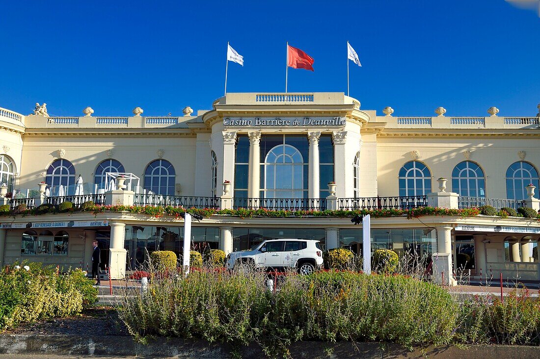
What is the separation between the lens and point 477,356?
8367 mm

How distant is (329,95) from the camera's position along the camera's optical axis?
29516mm

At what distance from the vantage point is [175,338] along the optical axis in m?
8.71

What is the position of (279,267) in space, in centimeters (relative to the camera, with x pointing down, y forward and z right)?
(374, 2092, 39)

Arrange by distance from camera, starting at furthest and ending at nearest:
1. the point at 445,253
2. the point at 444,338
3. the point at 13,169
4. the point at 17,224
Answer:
the point at 13,169
the point at 17,224
the point at 445,253
the point at 444,338

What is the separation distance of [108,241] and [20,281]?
18131 mm

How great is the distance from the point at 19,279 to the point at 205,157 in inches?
862

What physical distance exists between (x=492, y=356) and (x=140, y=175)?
27.7m

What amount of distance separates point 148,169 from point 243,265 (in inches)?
914

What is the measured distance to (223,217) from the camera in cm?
2527

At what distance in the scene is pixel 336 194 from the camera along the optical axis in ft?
92.4

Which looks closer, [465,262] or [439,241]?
[439,241]

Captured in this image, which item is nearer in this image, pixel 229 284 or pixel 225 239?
pixel 229 284

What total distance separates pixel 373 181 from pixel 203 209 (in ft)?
38.6

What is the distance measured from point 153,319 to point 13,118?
29.0 metres

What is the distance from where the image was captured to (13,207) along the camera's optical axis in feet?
88.3

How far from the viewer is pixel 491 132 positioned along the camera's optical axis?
32000mm

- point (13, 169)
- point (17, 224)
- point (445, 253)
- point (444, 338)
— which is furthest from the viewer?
point (13, 169)

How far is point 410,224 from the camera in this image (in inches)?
944

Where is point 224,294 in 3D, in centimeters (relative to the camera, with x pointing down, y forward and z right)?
(212, 912, -84)

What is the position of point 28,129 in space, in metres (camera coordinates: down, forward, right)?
(-3.37, 33.06, -16.17)

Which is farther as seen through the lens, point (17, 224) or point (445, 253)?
point (17, 224)

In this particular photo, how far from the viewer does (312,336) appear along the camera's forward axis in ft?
28.1
